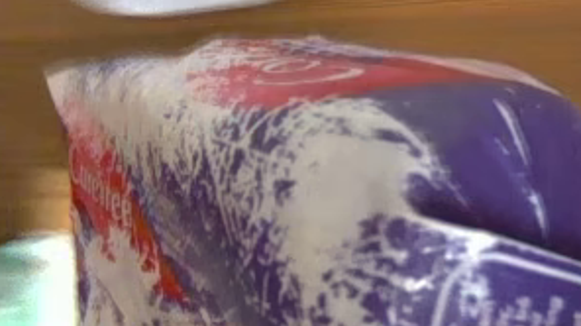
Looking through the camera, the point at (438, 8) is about 30 centimetres away.
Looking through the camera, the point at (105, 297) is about 14 centimetres away.
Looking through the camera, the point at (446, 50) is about 30 centimetres away.
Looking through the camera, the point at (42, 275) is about 31 centimetres away.
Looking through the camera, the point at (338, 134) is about 7 centimetres away.
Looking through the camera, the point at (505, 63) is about 28 centimetres away.
